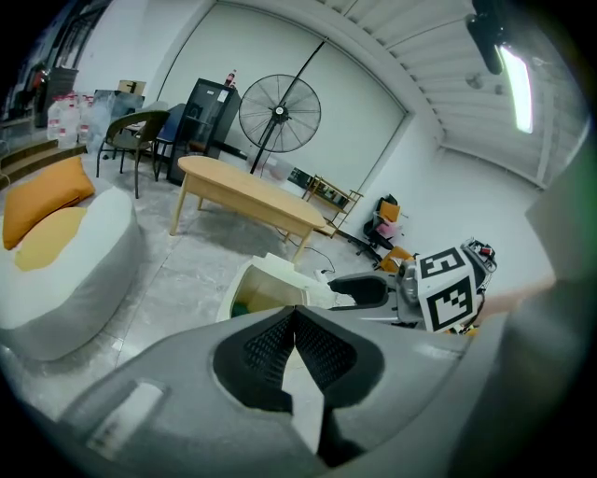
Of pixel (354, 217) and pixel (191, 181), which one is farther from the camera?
pixel (354, 217)
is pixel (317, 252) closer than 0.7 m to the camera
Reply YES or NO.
NO
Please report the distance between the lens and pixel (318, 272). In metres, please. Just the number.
1.2
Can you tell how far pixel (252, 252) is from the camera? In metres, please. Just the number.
1.0
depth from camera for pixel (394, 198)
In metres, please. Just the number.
2.3
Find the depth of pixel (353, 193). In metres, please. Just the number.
2.2
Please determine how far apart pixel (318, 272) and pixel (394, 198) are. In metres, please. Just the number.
2.2
